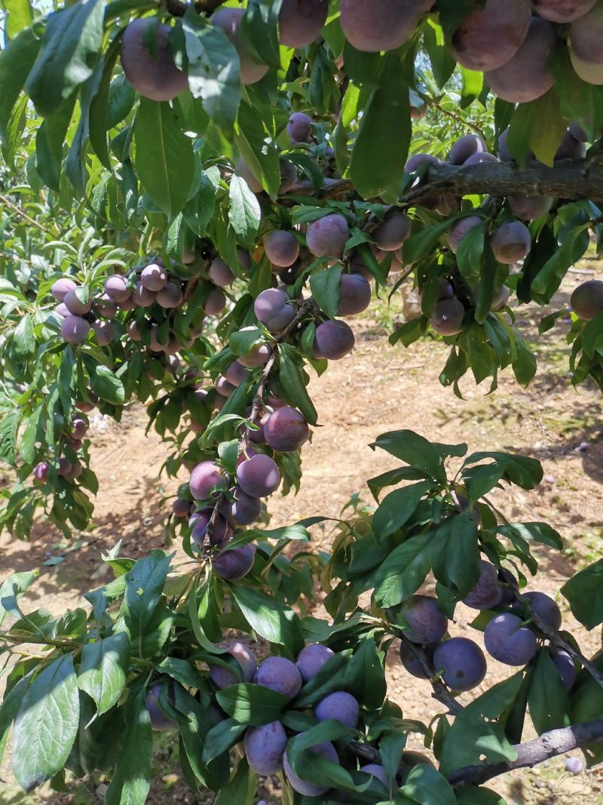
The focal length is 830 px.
> Width across the dark red plum @ [460, 663], please.
about 4.3 cm
> What's the straight distance from the plum @ [527, 66] over to the dark red plum @ [460, 663]?
about 43.4 cm
> In the real world which is larger: the cluster of plums @ [277, 733] or the plum @ [527, 66]?
the cluster of plums
> Estimate, in the real 3D scene, the distance from the cluster of plums @ [277, 733] to the green leaf @ [384, 136].
about 40.0 cm
